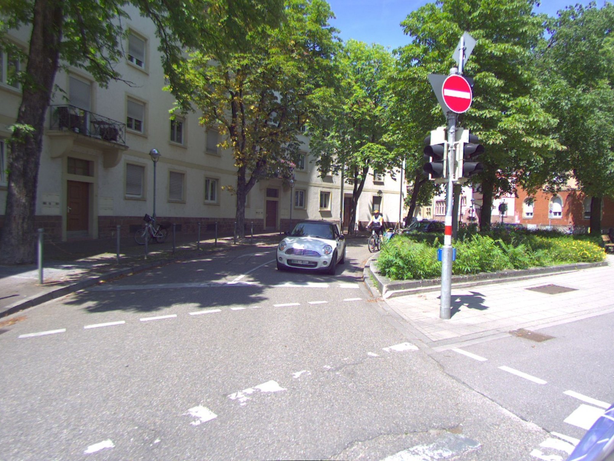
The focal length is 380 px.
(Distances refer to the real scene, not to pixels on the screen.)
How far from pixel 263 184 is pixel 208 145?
5.28 meters

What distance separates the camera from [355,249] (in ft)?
59.2

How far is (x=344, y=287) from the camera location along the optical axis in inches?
330

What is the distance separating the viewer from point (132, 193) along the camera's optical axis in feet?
60.9

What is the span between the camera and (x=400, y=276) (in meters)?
8.42

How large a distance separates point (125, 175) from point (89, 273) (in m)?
10.5

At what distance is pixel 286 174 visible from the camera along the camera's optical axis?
24259mm

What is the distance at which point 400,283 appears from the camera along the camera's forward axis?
314 inches

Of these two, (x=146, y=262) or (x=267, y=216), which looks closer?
(x=146, y=262)

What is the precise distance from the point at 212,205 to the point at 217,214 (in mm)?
668

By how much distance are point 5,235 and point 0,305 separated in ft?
11.9

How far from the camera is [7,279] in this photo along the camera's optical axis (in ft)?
24.3

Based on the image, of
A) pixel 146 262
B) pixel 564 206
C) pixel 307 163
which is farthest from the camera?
pixel 564 206

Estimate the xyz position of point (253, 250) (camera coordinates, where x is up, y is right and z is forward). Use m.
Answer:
(-0.80, -2.22, 15.80)

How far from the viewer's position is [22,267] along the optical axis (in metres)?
8.55

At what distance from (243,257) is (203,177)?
11.5 m

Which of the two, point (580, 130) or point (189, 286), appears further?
point (580, 130)

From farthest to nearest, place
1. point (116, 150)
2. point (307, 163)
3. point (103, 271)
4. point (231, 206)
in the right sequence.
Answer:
point (307, 163) > point (231, 206) > point (116, 150) > point (103, 271)

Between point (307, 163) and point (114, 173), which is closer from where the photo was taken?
point (114, 173)

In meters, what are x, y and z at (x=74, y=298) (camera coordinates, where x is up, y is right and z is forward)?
(-1.16, -4.14, 6.80)

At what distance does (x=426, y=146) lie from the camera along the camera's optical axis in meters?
6.07

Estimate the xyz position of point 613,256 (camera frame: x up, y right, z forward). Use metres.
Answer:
(-0.99, 12.36, 15.38)

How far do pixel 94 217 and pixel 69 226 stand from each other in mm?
1088
